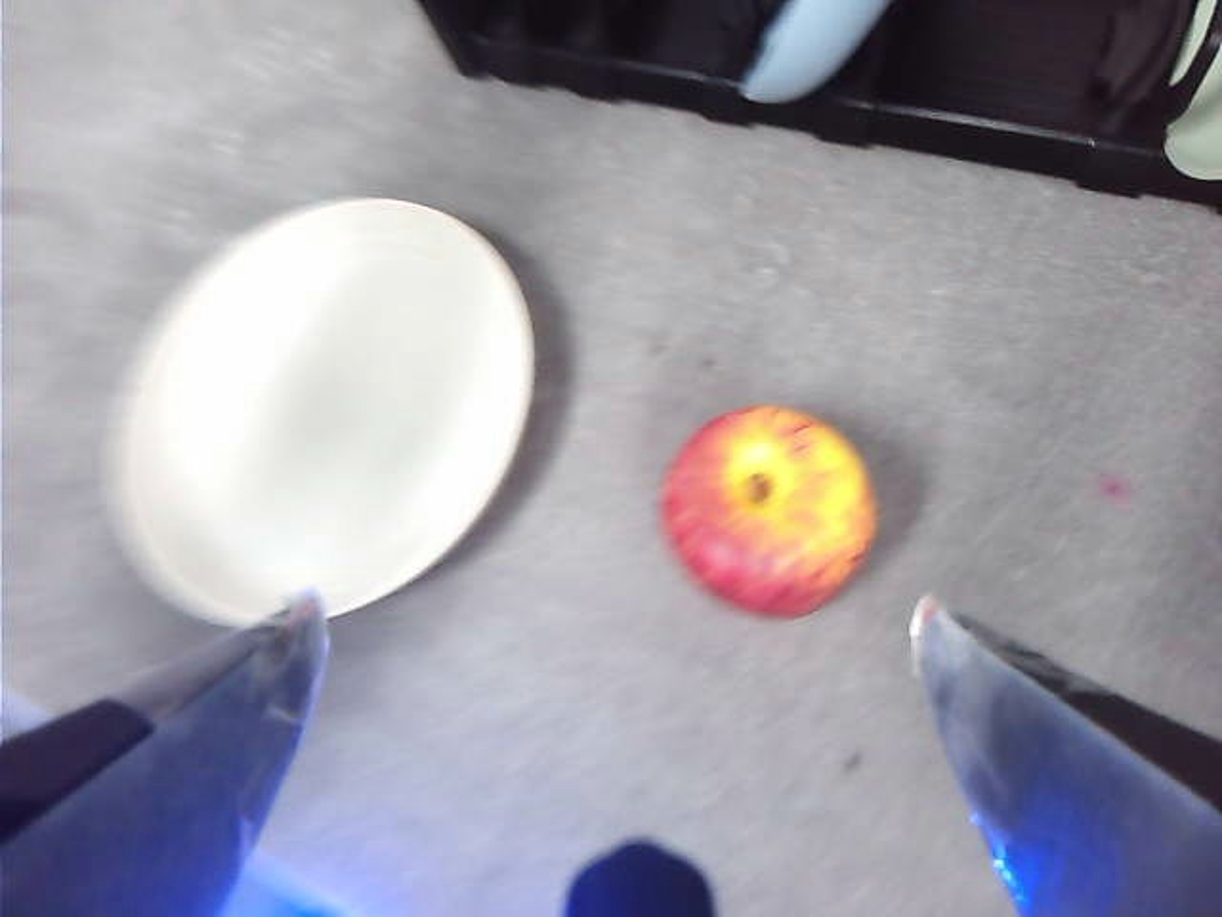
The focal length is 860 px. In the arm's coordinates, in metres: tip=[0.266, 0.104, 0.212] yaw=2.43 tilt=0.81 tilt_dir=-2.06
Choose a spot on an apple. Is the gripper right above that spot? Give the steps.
Apple: pixel (770, 509)
Spot straight below the gripper: (744, 743)
Offset right in the image ≈ 0.018 m
Offset up in the image ≈ 0.065 m
Image right, in the arm's axes = (cos(yaw), sin(yaw)) = (cos(2.43), sin(2.43)) = (-0.757, 0.653)
Image up, in the arm's axes = (-sin(yaw), cos(yaw)) = (-0.653, -0.757)
Move = offset right * image right + offset up * image up = 0.018 * (-0.757, 0.653) + 0.065 * (-0.653, -0.757) = (-0.056, -0.037) m
Target = tip + move = (0.266, 0.104) + (-0.056, -0.037) = (0.210, 0.067) m
Distance to move = sqrt((-0.056)^2 + (-0.037)^2) = 0.067 m
Lined up (within 0.02 m)? 0.067 >= 0.02, so no
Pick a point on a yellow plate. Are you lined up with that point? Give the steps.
Yellow plate: pixel (325, 405)
Spot straight below the gripper: (744, 743)
Offset right in the image ≈ -0.190 m
Offset up in the image ≈ 0.154 m
Image right, in the arm's axes = (cos(yaw), sin(yaw)) = (cos(2.43), sin(2.43)) = (-0.757, 0.653)
Image up, in the arm's axes = (-sin(yaw), cos(yaw)) = (-0.653, -0.757)
Move = offset right * image right + offset up * image up = -0.190 * (-0.757, 0.653) + 0.154 * (-0.653, -0.757) = (0.043, -0.241) m
Target = tip + move = (0.266, 0.104) + (0.043, -0.241) = (0.309, -0.137) m
Distance to move = sqrt(0.043^2 + (-0.241)^2) = 0.245 m
Lined up (within 0.02 m)? 0.245 >= 0.02, so no
